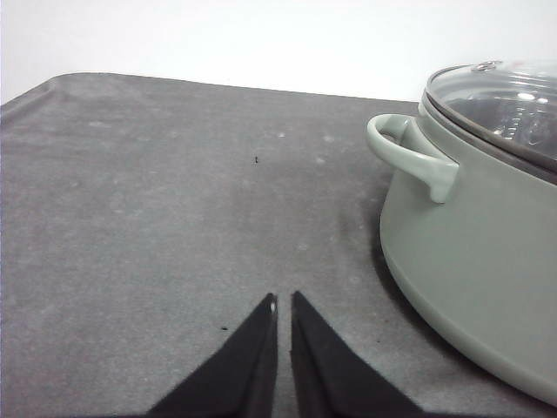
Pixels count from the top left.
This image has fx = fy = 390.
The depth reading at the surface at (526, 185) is 18.1 centimetres.
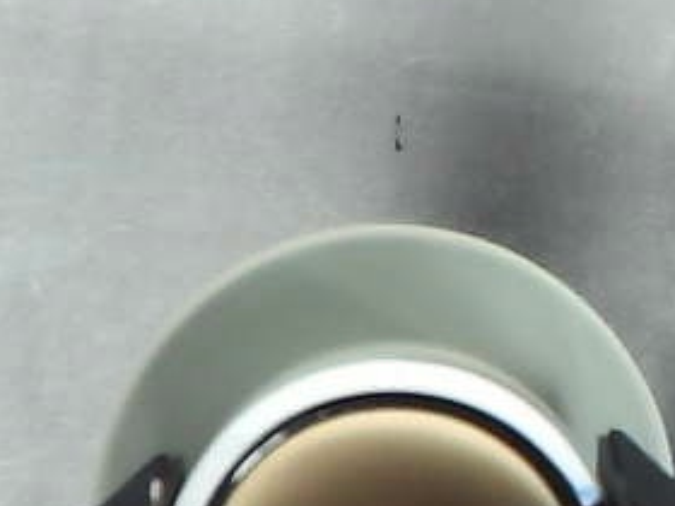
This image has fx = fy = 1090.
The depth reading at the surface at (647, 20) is 45.7 centimetres.
